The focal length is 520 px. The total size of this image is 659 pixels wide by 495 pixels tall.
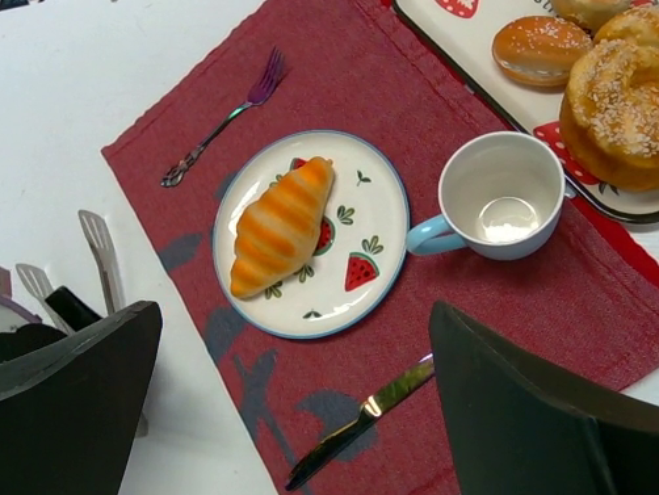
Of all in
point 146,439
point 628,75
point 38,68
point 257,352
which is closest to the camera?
point 628,75

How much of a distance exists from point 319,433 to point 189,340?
175 millimetres

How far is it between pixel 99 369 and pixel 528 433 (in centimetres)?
8.4

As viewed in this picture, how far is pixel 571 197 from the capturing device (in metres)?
0.43

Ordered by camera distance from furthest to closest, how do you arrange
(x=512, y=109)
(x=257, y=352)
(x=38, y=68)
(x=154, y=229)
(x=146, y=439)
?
(x=38, y=68) > (x=154, y=229) > (x=146, y=439) > (x=257, y=352) > (x=512, y=109)

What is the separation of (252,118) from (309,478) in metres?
0.37

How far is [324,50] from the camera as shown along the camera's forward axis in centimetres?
55.2

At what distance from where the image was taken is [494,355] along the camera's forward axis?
10.4 centimetres

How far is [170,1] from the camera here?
2.201ft

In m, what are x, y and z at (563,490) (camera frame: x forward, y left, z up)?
(0.074, -0.034, -0.035)

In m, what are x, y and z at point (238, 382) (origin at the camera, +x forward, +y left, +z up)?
(0.505, 0.091, -0.134)

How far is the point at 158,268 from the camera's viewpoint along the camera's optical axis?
578 millimetres

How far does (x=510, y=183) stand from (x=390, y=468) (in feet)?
0.84

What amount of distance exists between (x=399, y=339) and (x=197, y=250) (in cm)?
24.3

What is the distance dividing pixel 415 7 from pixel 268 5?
0.18m

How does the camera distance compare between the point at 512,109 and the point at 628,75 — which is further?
the point at 512,109

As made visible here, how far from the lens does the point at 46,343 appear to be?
1.206ft

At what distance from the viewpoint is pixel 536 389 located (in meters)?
0.09

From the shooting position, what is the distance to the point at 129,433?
0.12m

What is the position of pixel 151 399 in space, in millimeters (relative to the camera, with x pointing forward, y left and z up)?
(544, 192, -164)

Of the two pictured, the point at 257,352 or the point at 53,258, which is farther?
the point at 53,258

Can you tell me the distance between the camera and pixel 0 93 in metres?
0.77

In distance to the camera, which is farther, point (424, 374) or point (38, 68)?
point (38, 68)
